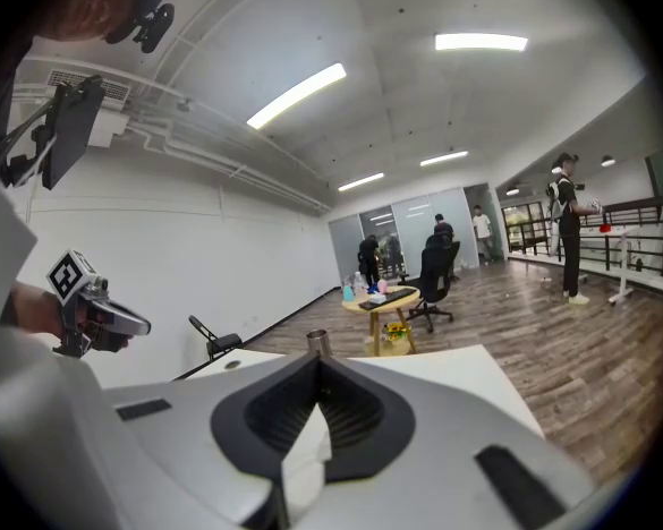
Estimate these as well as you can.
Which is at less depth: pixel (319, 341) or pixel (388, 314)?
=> pixel (319, 341)
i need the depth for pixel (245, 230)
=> about 2.86 m
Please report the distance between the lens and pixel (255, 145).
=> about 2.74 m
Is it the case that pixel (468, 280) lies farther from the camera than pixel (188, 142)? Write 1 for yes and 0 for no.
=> 1
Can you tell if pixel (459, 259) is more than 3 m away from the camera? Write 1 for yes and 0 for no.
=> 1
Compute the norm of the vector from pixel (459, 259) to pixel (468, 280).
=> about 1.46 m
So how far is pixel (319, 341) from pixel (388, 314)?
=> about 1.47 m
